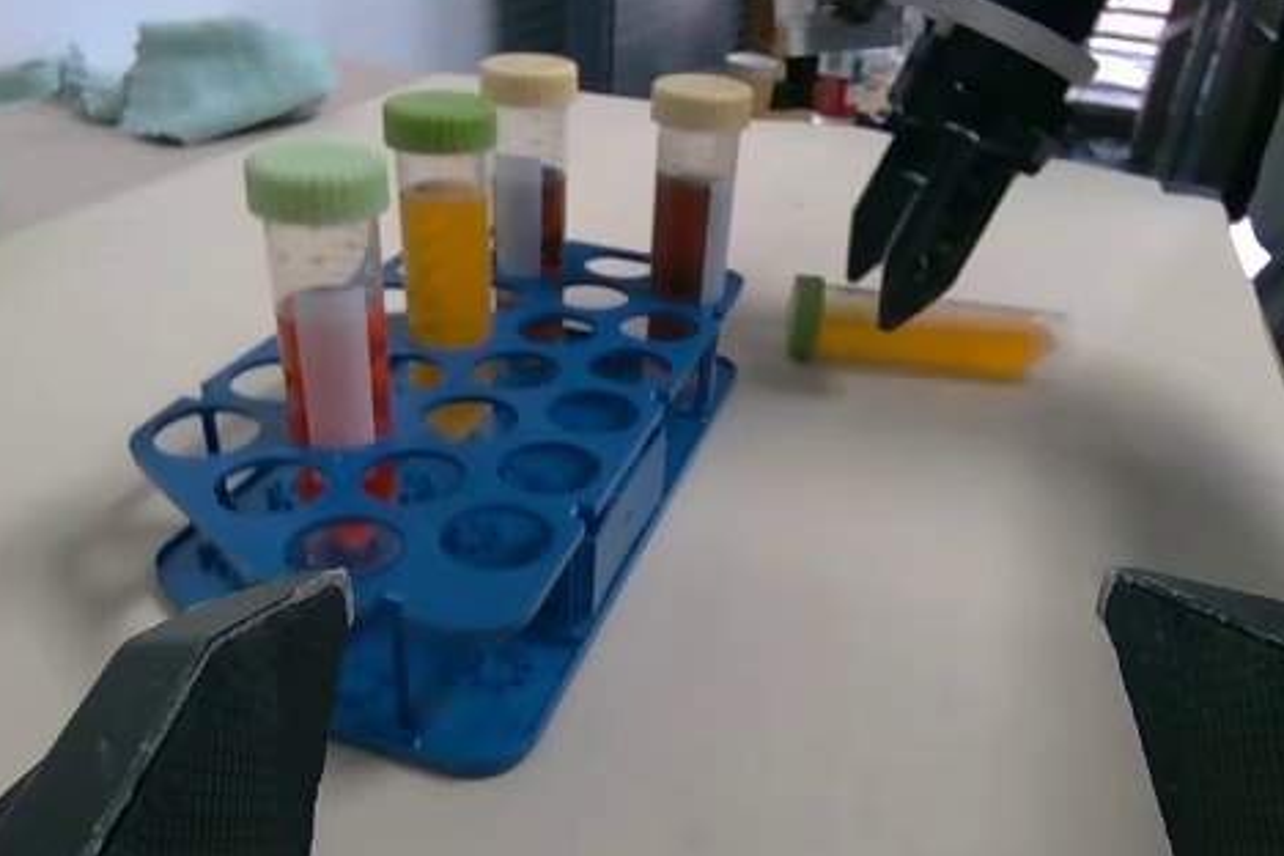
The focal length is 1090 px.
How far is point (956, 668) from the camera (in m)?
0.296
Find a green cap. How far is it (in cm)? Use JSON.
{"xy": [429, 119], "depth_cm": 30.9}
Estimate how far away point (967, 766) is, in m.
0.265
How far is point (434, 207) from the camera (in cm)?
32.6
